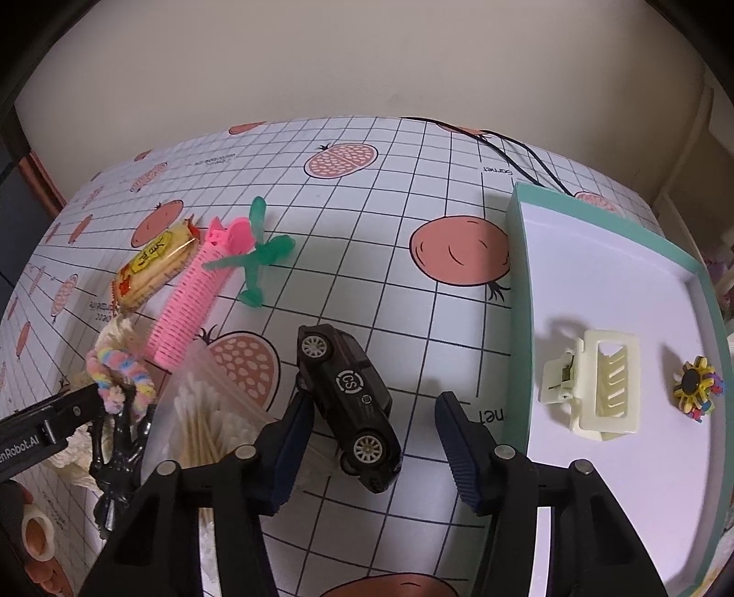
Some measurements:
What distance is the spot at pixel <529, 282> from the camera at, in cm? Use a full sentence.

Along the camera's viewing axis, the spot at pixel <529, 282> is 11.7 cm out.

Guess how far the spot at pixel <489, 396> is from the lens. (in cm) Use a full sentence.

The estimated depth of the spot at pixel <489, 396> from the camera is 12.1 cm.

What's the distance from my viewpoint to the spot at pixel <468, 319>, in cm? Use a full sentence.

From the viewpoint of this photo, the spot at pixel <468, 319> is 14.1 cm away.

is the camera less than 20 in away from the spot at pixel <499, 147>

yes

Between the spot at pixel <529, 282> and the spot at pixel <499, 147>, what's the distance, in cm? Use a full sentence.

The direct distance between the spot at pixel <529, 282> and the spot at pixel <499, 147> works out to 20.8 cm.

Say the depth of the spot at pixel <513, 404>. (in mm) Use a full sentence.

The depth of the spot at pixel <513, 404> is 108 mm.

